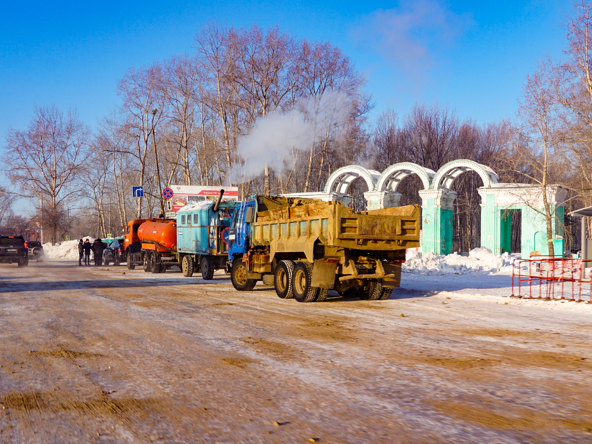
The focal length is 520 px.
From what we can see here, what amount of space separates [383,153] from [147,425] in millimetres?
56494

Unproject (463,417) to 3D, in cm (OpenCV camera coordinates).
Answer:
(139, 163, 435)

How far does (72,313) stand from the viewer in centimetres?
1050

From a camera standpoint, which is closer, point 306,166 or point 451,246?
point 451,246

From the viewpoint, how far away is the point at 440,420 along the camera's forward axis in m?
4.27

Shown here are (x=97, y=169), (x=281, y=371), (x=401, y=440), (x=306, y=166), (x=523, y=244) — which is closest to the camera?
(x=401, y=440)

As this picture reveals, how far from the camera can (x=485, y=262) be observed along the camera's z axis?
78.8 feet

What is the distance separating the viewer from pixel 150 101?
44.8 m

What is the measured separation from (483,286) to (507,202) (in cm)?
1213

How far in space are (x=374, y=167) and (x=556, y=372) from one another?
174 ft

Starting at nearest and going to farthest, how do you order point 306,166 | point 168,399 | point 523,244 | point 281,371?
point 168,399 → point 281,371 → point 523,244 → point 306,166

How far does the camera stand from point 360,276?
12.5m

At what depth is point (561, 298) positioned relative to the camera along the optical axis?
1269 centimetres

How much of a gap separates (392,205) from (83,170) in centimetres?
3882

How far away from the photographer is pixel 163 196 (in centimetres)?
3334

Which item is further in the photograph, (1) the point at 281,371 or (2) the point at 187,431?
(1) the point at 281,371

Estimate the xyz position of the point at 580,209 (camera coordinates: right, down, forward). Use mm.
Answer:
(9641, -412, 17751)

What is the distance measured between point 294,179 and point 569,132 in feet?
71.9

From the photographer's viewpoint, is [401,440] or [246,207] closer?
[401,440]

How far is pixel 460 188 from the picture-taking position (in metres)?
57.0

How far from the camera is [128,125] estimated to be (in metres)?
45.1

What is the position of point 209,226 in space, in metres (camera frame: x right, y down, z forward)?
(-3.29, 0.16, 19.68)

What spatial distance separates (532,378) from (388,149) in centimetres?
5388
